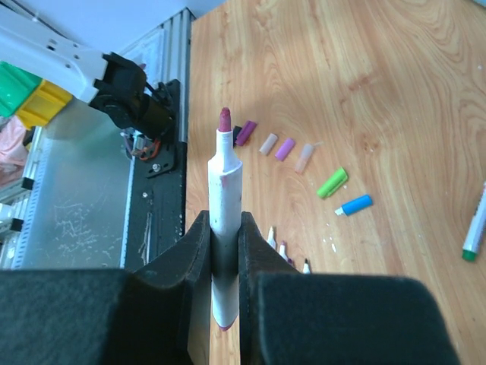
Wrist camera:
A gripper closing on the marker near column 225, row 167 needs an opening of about 0.012 meters.
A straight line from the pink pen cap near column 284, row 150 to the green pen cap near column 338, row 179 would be 0.085 meters long.
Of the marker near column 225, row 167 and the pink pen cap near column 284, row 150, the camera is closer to the marker.
